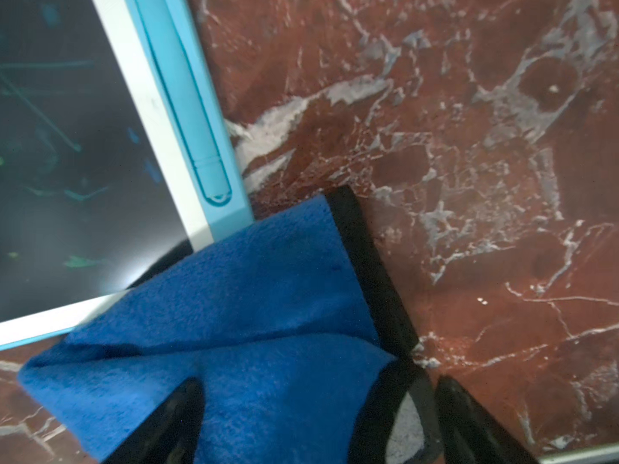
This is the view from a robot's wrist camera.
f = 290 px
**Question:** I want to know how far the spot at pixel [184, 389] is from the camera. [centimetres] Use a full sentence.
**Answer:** The picture puts the spot at pixel [184, 389] at a depth of 8.8 cm.

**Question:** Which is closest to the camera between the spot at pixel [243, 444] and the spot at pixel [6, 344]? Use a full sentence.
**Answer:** Of the spot at pixel [6, 344] and the spot at pixel [243, 444], the one nearer the lens is the spot at pixel [243, 444].

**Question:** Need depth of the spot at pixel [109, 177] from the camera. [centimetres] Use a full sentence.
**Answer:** The depth of the spot at pixel [109, 177] is 10.2 cm.

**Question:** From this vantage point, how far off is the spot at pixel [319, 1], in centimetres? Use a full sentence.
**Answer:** The spot at pixel [319, 1] appears at a camera distance of 8.8 cm.

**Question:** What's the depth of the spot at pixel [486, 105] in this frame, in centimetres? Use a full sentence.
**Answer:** The range from the camera to the spot at pixel [486, 105] is 10.0 cm.

